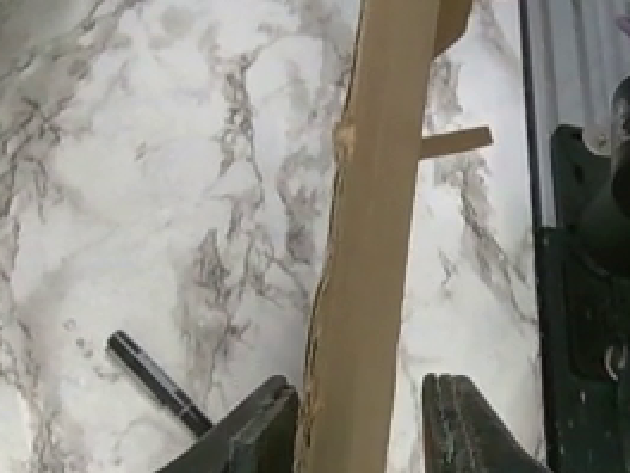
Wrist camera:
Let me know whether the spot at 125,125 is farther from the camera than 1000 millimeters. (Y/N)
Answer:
N
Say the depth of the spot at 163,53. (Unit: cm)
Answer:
Looks like 62.6 centimeters.
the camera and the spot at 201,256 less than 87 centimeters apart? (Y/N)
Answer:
Y
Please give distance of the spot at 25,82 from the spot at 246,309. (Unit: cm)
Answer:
They're about 19.7 centimeters apart.
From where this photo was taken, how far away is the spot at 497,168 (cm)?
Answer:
Roughly 64.0 centimeters from the viewpoint.
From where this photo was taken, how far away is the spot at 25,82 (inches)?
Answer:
That's 23.1 inches.
